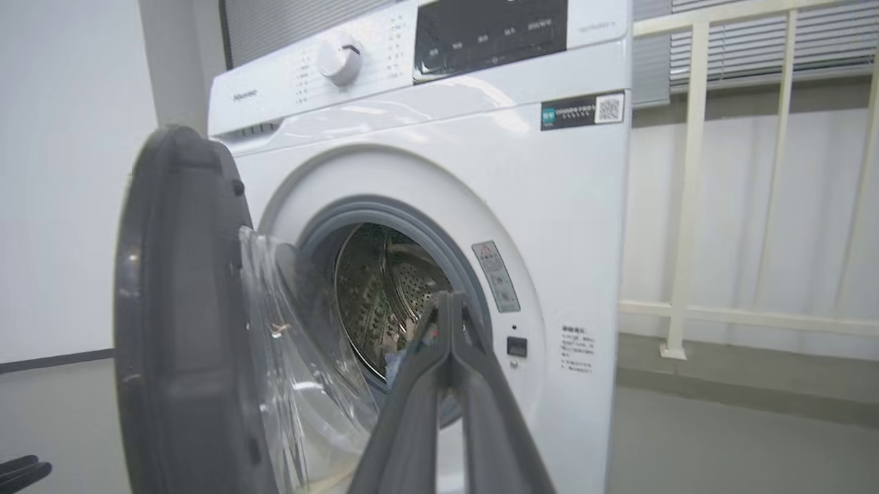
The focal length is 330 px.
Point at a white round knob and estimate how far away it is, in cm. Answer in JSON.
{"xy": [340, 60], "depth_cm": 37.2}
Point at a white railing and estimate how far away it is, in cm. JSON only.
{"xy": [694, 21], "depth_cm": 71.1}
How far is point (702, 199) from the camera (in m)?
0.87
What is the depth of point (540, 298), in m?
0.32
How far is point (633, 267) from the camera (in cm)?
97.5
